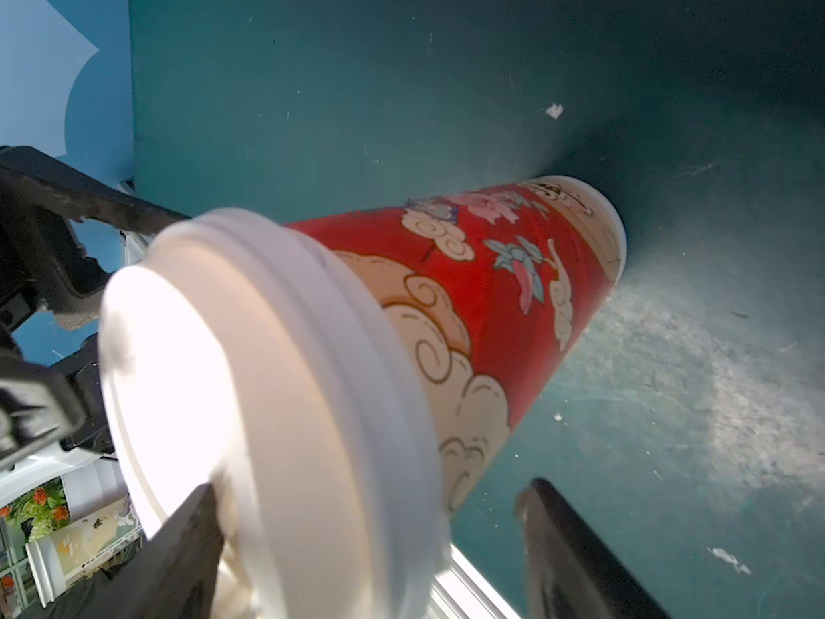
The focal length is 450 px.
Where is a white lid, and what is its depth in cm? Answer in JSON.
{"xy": [225, 287], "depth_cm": 7.5}
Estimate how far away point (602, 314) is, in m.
0.20
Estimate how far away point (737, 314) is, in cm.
17.0
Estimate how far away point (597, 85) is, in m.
0.19
